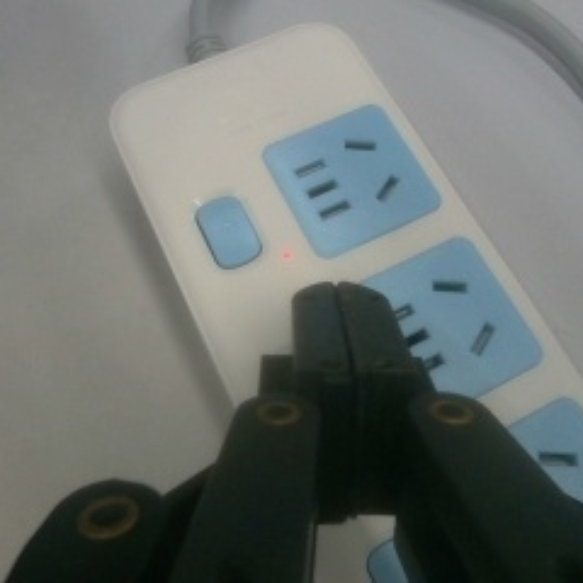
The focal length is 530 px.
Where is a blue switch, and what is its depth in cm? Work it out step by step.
Location: (222, 219)
Edge pixels: (207, 243), (250, 221)
Span in the image = sqrt((250 - 207)**2 + (243 - 221)**2) = 48 px
True span ~ 1.1 cm
Distance = focal length * true span / span in the image = 530 * 1.1 / 48 = 12.1 cm
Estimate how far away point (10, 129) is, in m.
0.166
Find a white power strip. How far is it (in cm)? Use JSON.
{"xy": [297, 195], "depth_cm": 12.8}
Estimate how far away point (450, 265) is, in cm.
12.2
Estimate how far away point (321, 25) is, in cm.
14.6
